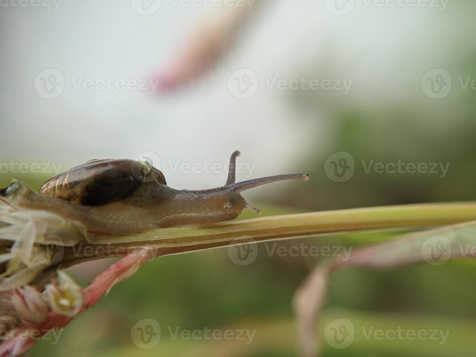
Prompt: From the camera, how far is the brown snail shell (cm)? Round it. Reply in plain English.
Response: The brown snail shell lies at roughly 5 centimeters from the camera.

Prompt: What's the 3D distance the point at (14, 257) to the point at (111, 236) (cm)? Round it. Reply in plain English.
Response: The direct distance between the point at (14, 257) and the point at (111, 236) works out to 1 centimeter.

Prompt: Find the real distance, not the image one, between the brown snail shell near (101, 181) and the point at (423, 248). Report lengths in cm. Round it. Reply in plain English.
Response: The distance of the brown snail shell near (101, 181) from the point at (423, 248) is about 3 centimeters.

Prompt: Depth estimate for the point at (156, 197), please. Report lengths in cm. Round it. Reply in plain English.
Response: From the viewpoint of this photo, the point at (156, 197) is 6 centimeters away.

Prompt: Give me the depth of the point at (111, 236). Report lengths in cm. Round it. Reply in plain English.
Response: Along the camera's viewing axis, the point at (111, 236) is 5 centimeters out.

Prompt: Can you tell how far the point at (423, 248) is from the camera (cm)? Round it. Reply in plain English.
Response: The point at (423, 248) appears at a camera distance of 5 centimeters.

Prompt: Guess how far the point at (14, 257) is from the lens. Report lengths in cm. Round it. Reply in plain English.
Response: The distance from the camera to the point at (14, 257) is 4 centimeters.

